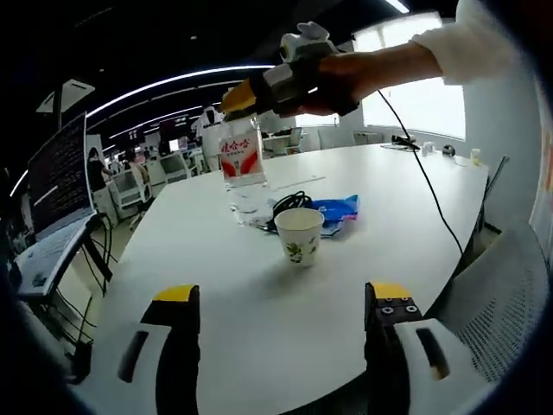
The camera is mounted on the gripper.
Question: Which is the more distant of the paper cup at (x=299, y=235) and the point at (x=311, y=337)? Reply in plain English.
Answer: Of the paper cup at (x=299, y=235) and the point at (x=311, y=337), the more distant from the viewpoint is the paper cup at (x=299, y=235).

Question: Which is the more distant of the blue packet at (x=339, y=210) and the white table at (x=259, y=328)? Reply in plain English.
Answer: Of the blue packet at (x=339, y=210) and the white table at (x=259, y=328), the more distant from the viewpoint is the blue packet.

Question: Which is the more distant of the point at (x=297, y=344) and the point at (x=126, y=188)? Reply in plain English.
Answer: Of the point at (x=297, y=344) and the point at (x=126, y=188), the more distant from the viewpoint is the point at (x=126, y=188).

Question: Which is the more distant of the point at (x=351, y=276) and the point at (x=245, y=100)? Reply in plain English.
Answer: Of the point at (x=351, y=276) and the point at (x=245, y=100), the more distant from the viewpoint is the point at (x=351, y=276).

Question: Which is the more distant of the point at (x=372, y=156) and the point at (x=176, y=292)? Reply in plain English.
Answer: Of the point at (x=372, y=156) and the point at (x=176, y=292), the more distant from the viewpoint is the point at (x=372, y=156).

Question: How far is the blue packet at (x=339, y=210) away from the point at (x=176, y=292) in meters? A rough figure will do. Reply in plain English.
Answer: In the real scene, the blue packet at (x=339, y=210) and the point at (x=176, y=292) are separated by 0.36m, point to point.

Question: Roughly how far is the paper cup at (x=299, y=235) from the white table at (x=259, y=328) in the actual scene in meters? A rough figure will do. Reply in plain English.
Answer: distance from the paper cup at (x=299, y=235) to the white table at (x=259, y=328) is roughly 0.14m

